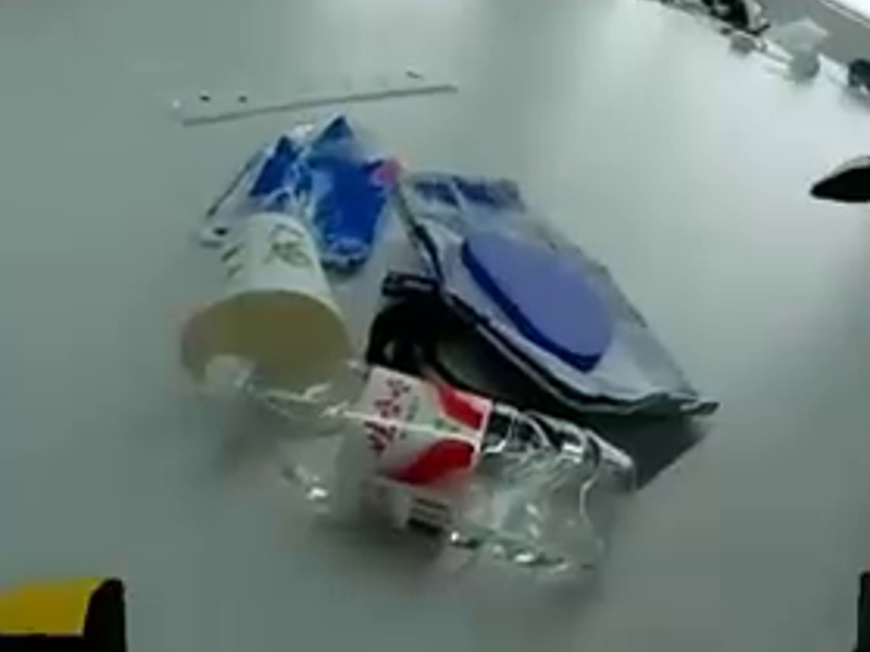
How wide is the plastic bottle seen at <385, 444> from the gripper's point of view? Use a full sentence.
The span of the plastic bottle seen at <385, 444> from edge to edge is 55 millimeters.
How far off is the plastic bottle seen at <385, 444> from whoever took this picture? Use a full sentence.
From the look of it, the plastic bottle seen at <385, 444> is 231 millimeters from the camera.
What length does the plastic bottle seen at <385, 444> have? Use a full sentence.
Along its longest axis, the plastic bottle seen at <385, 444> measures 158 millimeters.
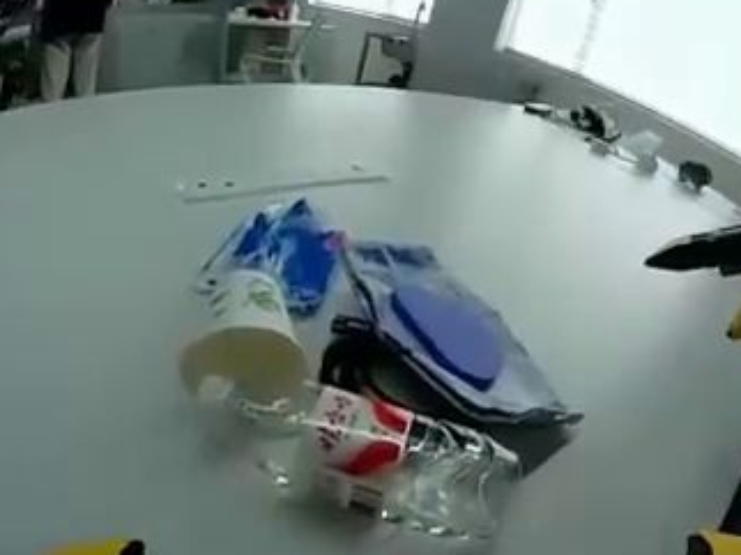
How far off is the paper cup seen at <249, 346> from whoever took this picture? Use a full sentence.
From the look of it, the paper cup seen at <249, 346> is 257 millimeters from the camera.
